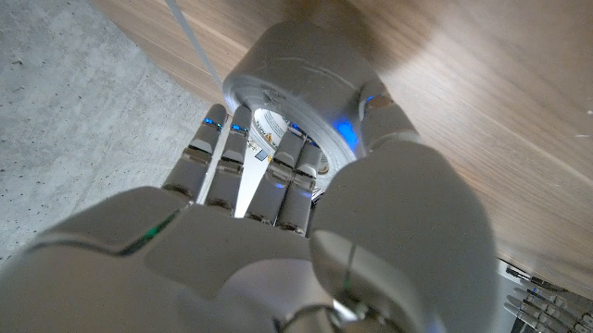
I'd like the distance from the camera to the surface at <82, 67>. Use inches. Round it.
16 in
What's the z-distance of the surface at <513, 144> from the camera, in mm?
174 mm
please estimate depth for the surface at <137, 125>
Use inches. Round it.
24 in
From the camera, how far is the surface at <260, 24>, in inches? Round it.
8 in
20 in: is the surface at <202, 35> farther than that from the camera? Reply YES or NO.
NO
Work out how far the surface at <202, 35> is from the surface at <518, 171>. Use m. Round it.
0.39 m
